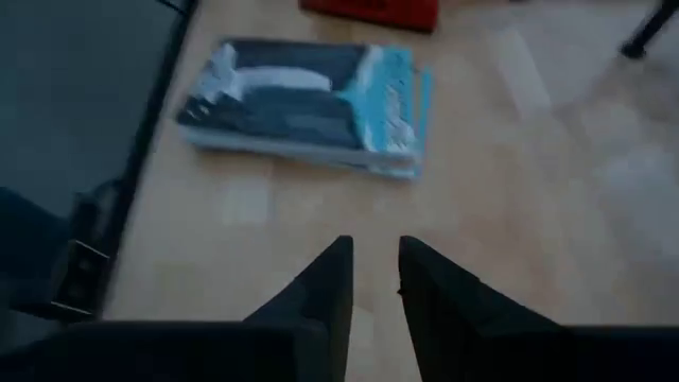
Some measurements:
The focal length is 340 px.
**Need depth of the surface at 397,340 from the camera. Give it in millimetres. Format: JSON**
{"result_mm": 246}

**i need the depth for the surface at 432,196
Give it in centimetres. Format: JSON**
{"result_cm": 31.2}

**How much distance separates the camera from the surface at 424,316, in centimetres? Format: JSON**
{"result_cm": 7.9}

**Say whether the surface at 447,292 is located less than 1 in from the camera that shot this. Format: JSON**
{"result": false}

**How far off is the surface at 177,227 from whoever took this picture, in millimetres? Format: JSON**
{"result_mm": 286}

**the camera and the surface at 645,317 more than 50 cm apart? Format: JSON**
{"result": false}

